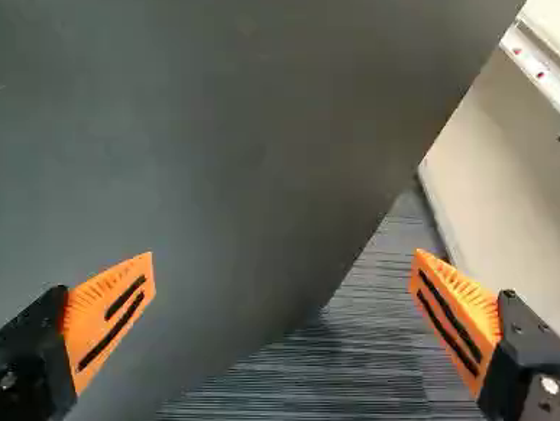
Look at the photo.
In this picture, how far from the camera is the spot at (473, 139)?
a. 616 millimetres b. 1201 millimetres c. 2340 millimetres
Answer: b. 1201 millimetres
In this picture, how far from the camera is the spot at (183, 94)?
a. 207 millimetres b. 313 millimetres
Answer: a. 207 millimetres
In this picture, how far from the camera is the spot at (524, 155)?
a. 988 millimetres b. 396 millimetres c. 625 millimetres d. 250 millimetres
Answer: a. 988 millimetres
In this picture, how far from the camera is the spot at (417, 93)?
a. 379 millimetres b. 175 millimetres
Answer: a. 379 millimetres
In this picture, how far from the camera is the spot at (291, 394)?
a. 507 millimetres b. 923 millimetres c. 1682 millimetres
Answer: b. 923 millimetres
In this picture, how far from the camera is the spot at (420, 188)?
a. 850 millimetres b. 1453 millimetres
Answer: b. 1453 millimetres
